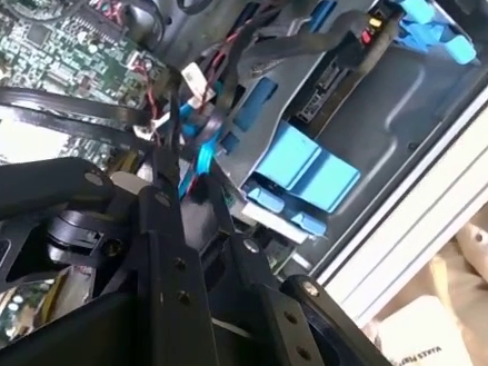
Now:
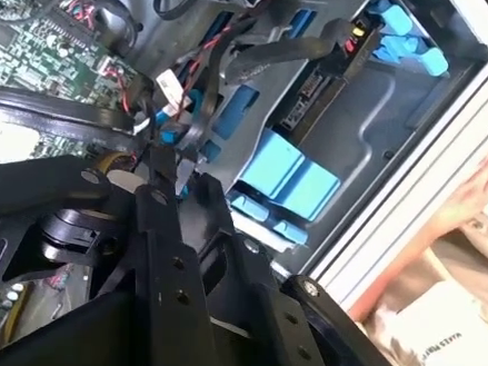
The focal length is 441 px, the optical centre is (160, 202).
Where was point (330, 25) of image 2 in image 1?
[341, 17]
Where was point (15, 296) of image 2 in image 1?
[51, 280]
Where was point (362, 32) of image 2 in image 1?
[380, 23]
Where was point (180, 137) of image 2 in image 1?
[199, 130]
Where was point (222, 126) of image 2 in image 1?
[242, 118]
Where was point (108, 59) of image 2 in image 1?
[136, 54]
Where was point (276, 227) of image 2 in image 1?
[293, 218]
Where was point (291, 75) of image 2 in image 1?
[309, 67]
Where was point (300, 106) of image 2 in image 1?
[317, 98]
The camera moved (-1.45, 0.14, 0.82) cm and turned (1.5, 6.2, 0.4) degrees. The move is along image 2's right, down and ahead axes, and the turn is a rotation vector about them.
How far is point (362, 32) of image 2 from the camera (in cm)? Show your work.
Match in image 1: (380, 23)
Lens distortion: small
Without the rotation = (380, 23) rotated by (-1.5, -6.2, -0.4) degrees = (320, 43)
Parallax in x = 320 - 362 = -42 px
Pixels from centre = 320 - 160 = 160 px
Depth = (focal length * move right - pixels from centre * move ahead) / parallax = (441 * (-1.45) - 160 * 0.82) / (-42) = (-639.45 - 131.2) / (-42) = -770.65 / (-42) = 18.3 cm
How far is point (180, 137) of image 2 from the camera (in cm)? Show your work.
Match in image 1: (199, 130)
Lens distortion: small
Without the rotation = (199, 130) rotated by (-1.5, -6.2, -0.4) degrees = (151, 142)
Parallax in x = 151 - 180 = -29 px
Pixels from centre = 151 - 160 = -9 px
Depth = (focal length * move right - pixels from centre * move ahead) / parallax = (441 * (-1.45) - (-9) * 0.82) / (-29) = (-639.45 - (-7.38)) / (-29) = -632.07 / (-29) = 21.8 cm
